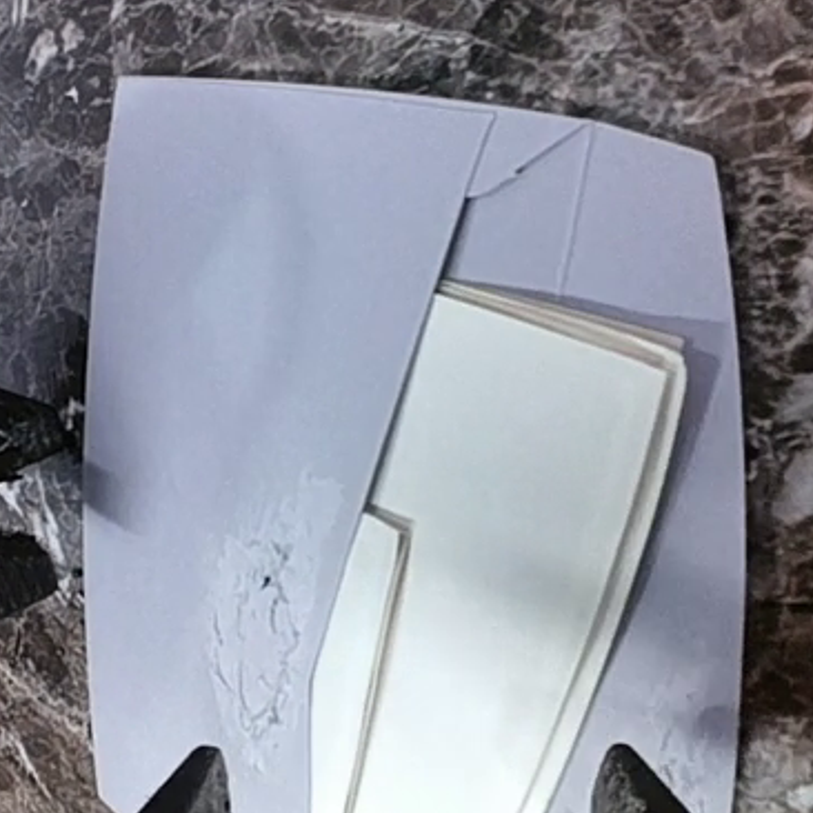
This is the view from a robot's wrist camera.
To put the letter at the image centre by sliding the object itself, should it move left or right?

left

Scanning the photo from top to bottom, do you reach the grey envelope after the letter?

no

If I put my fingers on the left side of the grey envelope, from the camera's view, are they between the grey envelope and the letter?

no

